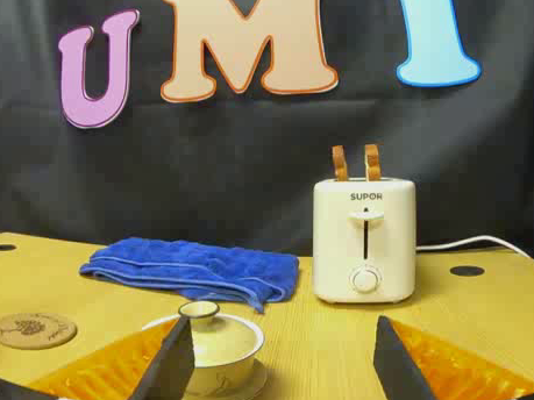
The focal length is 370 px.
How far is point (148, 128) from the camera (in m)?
0.845
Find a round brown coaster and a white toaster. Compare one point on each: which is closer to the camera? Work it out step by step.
Round brown coaster: at (29, 330), depth ~ 29.3 cm
White toaster: at (361, 208), depth ~ 44.9 cm
Comparison: 29.3 < 44.9
Closer to the camera: round brown coaster
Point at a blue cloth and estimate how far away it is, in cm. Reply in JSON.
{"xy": [230, 275], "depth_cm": 52.7}
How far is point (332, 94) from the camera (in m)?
0.776
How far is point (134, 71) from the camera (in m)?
0.843
